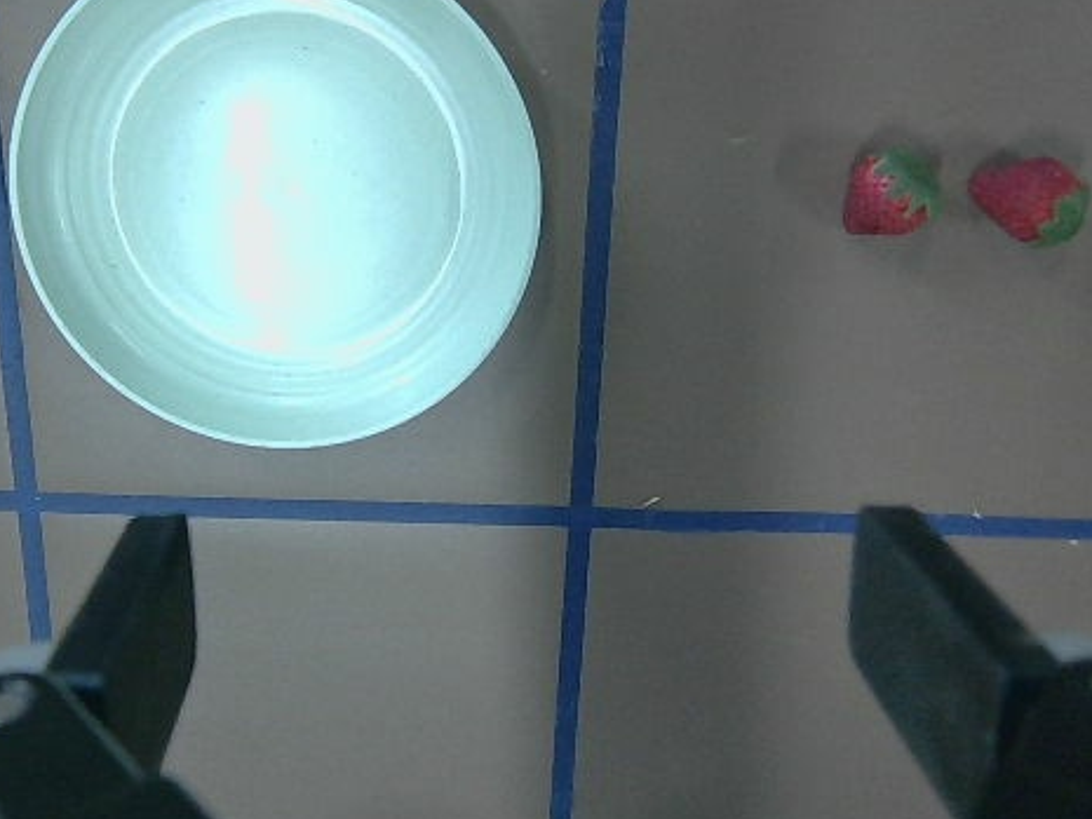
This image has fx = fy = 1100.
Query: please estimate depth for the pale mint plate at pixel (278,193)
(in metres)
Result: about 0.424 m
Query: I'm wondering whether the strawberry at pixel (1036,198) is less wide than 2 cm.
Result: no
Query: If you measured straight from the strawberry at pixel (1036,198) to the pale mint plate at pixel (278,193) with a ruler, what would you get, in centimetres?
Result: about 27.7 cm
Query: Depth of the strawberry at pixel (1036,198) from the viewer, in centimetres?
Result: about 39.2 cm
